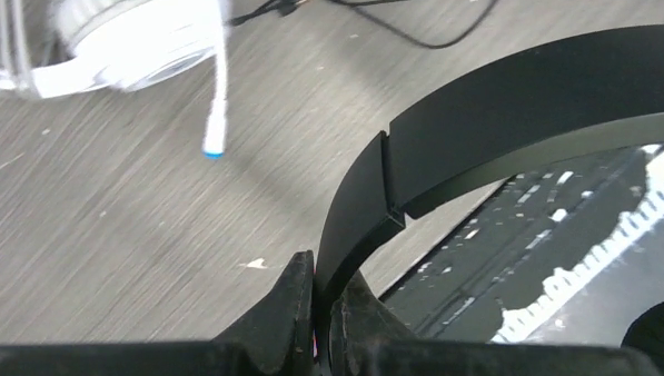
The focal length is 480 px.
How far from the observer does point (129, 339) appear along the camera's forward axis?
406 mm

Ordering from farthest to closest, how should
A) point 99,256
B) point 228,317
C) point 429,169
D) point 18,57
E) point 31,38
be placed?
point 228,317
point 99,256
point 31,38
point 18,57
point 429,169

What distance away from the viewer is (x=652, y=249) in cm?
43.9

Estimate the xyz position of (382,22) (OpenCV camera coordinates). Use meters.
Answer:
(0.037, -0.123, 0.364)

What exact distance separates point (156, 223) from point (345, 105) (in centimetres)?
17.7

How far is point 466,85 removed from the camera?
89 mm

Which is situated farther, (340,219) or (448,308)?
(448,308)

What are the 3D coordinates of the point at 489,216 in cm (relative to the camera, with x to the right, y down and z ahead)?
(13.6, 2.5, 41.3)

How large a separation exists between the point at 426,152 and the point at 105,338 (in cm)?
40.5

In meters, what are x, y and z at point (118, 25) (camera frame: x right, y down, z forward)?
(-0.112, -0.086, 0.254)

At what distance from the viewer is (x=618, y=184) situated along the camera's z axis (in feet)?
1.37

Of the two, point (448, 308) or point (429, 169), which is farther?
point (448, 308)

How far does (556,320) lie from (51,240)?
44.7cm

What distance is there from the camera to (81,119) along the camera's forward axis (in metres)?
0.36

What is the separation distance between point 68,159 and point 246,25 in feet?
0.56

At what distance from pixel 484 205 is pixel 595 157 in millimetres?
103

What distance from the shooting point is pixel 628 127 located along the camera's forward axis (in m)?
0.07

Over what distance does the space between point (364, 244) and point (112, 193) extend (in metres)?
0.33

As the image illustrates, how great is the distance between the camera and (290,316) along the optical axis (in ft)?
0.29

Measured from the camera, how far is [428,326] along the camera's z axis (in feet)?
1.42

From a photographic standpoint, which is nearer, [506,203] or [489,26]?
[489,26]

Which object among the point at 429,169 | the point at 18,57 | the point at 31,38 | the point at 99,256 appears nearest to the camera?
the point at 429,169

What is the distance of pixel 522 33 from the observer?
0.38 m
